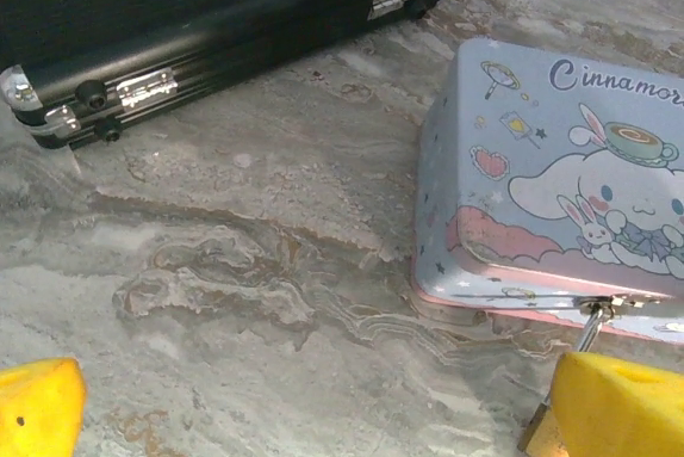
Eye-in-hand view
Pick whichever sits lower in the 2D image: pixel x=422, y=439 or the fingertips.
pixel x=422, y=439
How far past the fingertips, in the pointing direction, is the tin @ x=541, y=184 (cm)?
12.9
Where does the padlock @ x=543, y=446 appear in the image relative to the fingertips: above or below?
below
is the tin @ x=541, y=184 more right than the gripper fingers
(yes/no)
yes
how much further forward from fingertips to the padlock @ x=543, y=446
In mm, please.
83
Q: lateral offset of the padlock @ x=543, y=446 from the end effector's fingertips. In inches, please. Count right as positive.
+4.4
